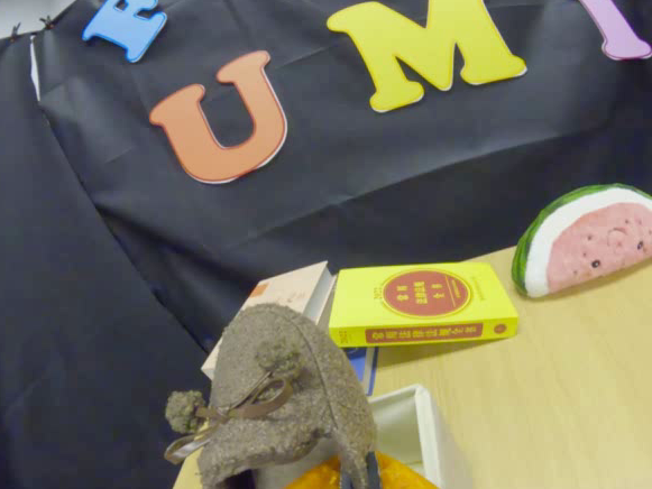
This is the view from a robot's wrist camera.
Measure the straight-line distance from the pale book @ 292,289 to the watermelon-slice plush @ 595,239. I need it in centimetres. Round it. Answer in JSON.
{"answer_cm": 52}
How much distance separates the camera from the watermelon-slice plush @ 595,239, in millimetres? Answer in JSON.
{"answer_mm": 426}
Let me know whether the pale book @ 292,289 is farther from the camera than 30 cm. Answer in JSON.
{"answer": true}
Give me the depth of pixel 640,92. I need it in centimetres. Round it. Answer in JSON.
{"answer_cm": 55}
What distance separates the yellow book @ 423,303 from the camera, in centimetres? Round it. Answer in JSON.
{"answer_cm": 49}
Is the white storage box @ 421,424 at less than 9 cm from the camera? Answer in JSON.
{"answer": false}
